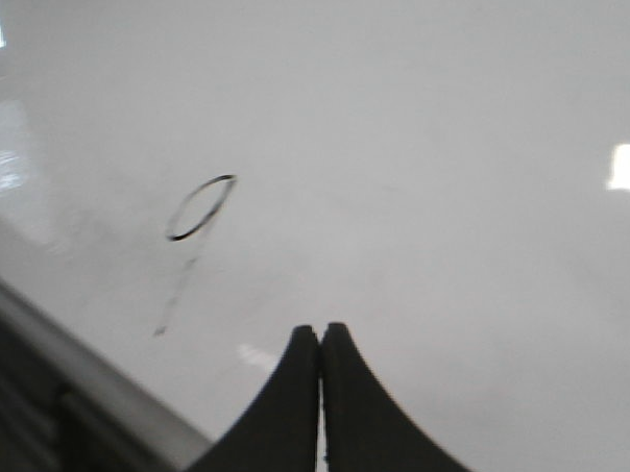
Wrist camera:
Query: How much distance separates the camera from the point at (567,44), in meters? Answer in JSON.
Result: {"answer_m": 0.233}
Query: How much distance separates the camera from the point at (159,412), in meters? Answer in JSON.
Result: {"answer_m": 0.269}
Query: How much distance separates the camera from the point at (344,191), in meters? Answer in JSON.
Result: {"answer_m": 0.267}
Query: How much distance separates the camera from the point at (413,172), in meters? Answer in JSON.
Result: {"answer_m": 0.250}
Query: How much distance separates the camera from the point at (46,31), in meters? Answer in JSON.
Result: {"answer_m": 0.538}
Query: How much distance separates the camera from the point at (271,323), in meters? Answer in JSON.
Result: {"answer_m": 0.259}
